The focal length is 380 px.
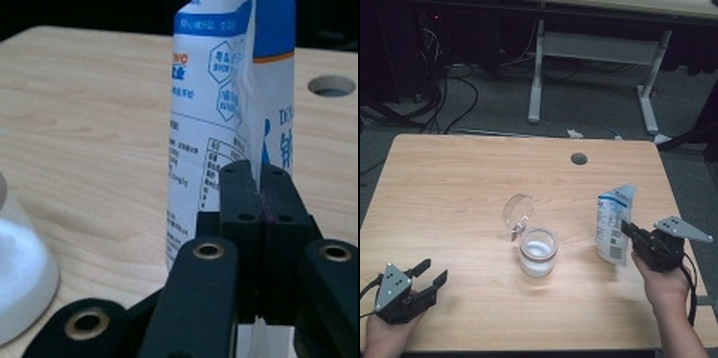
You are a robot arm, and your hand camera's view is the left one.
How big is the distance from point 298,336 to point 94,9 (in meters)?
1.590

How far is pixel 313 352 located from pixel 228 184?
1.71 inches

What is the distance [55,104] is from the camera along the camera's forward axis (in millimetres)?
453

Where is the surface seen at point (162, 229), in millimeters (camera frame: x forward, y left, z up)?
(272, 11, -37)

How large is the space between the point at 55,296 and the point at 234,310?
213mm

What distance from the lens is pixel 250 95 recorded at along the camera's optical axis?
11.3 centimetres

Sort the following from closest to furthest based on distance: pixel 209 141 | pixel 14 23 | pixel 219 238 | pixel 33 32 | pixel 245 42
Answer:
pixel 219 238
pixel 245 42
pixel 209 141
pixel 33 32
pixel 14 23

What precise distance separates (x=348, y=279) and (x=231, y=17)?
8.0 cm

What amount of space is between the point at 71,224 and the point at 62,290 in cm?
5.8

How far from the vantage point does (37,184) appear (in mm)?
341

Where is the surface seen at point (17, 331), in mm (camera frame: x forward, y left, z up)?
(226, 92, -88)

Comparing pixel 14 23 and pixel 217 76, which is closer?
pixel 217 76

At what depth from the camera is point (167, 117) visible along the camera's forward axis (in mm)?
386

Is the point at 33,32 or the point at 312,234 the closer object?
the point at 312,234

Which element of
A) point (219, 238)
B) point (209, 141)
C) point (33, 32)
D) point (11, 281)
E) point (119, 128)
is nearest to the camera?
point (219, 238)

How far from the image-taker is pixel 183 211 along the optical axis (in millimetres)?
147

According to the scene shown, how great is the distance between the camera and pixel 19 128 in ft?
1.394

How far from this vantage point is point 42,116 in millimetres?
437

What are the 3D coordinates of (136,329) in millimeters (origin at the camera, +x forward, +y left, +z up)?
(63, 7, -25)

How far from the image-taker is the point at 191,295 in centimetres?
6.1

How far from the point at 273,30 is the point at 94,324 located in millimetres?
94

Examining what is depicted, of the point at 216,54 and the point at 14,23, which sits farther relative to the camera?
the point at 14,23

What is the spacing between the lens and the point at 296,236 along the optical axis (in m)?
0.077
